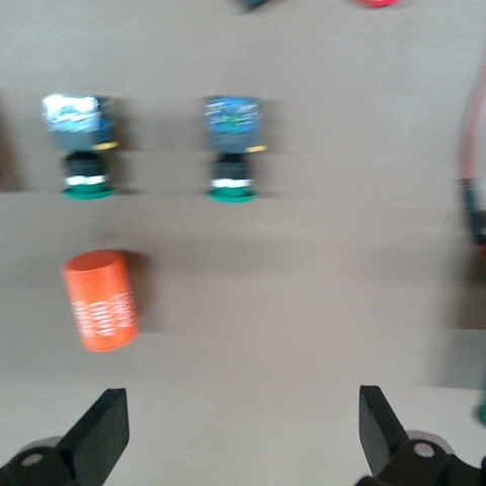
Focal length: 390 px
Query: Relative to the claw's center line in the wrist camera, how far up or down is the orange cylinder seen at column 97, row 280?
Result: up 20 mm
Query: What's the forward offset of the orange cylinder seen at column 97, row 280 from the fingertips along the tool axis?
Result: ~164 mm
Query: Quick one: lateral offset from the jaws to the orange cylinder seen at column 97, row 280?
Result: left 134 mm
